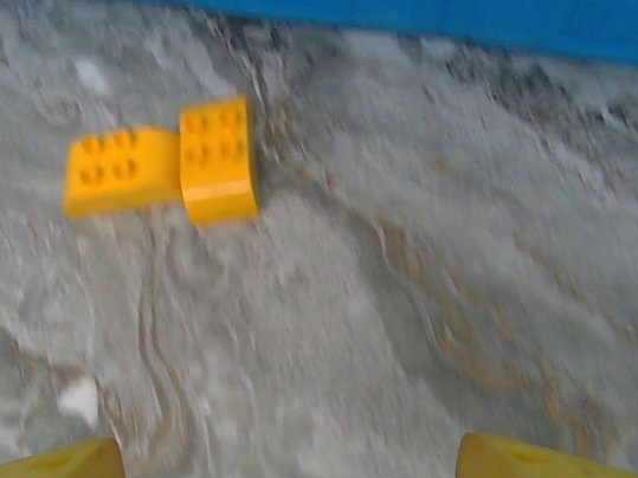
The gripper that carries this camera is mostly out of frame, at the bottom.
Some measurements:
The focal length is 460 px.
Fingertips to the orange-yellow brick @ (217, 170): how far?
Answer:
5.6 inches
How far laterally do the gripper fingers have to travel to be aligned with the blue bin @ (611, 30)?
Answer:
right: 4.7 inches
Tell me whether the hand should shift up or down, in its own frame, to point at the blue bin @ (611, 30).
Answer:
up
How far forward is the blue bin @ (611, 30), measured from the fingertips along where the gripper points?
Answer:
4.9 inches
